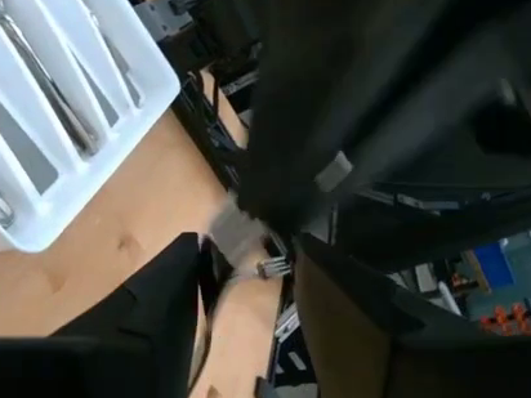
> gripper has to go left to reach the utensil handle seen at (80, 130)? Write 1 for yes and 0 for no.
1
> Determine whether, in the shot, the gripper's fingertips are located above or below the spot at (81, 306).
In the shot, the gripper's fingertips are above the spot at (81, 306).
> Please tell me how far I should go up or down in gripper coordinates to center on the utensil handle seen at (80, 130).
It's 3 centimetres down.
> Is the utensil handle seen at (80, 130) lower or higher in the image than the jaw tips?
In the image, the utensil handle seen at (80, 130) appears higher than the jaw tips.
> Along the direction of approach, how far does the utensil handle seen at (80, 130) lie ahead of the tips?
About 27 centimetres along the axis.
